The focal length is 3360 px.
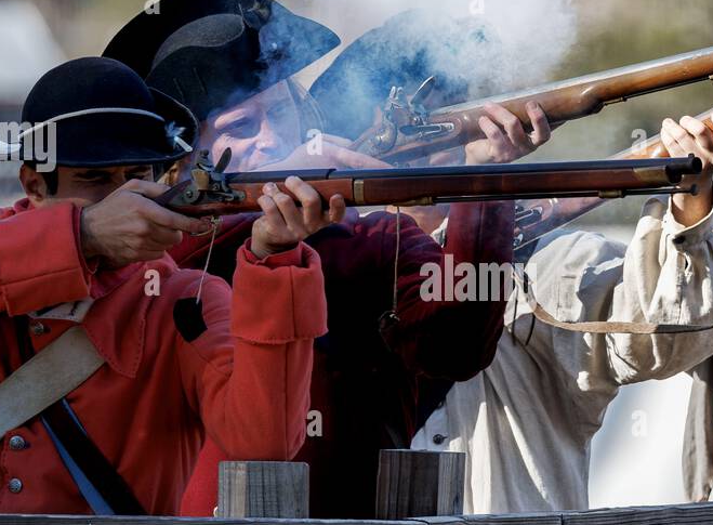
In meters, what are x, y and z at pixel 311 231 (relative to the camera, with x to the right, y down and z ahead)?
(-0.07, -0.05, 5.40)

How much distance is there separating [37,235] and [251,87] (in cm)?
220

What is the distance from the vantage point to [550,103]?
770 cm

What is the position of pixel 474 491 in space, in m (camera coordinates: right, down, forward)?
(0.29, 0.57, 8.35)

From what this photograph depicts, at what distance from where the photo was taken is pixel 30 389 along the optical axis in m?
5.50

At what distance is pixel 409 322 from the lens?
688 cm

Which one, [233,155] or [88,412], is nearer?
[88,412]

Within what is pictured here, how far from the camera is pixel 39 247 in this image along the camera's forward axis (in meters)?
5.33

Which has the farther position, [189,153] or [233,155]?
[233,155]

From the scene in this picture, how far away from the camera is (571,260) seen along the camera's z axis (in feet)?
28.0

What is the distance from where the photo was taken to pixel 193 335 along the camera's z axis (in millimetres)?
5535

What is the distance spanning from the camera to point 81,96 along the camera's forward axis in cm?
577

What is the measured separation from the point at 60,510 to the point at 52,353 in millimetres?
278

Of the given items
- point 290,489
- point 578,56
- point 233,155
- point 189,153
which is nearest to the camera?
point 290,489

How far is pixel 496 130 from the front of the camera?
7.49 metres

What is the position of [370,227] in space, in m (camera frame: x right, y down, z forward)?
(0.03, -0.08, 7.50)

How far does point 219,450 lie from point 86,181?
1.79ft

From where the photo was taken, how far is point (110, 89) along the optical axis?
5.82m

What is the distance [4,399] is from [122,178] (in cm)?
46

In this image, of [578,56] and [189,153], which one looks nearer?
[189,153]

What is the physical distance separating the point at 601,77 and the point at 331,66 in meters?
0.67

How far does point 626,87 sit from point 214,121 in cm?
103

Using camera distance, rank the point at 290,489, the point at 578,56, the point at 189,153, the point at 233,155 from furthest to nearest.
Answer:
the point at 578,56 → the point at 233,155 → the point at 189,153 → the point at 290,489
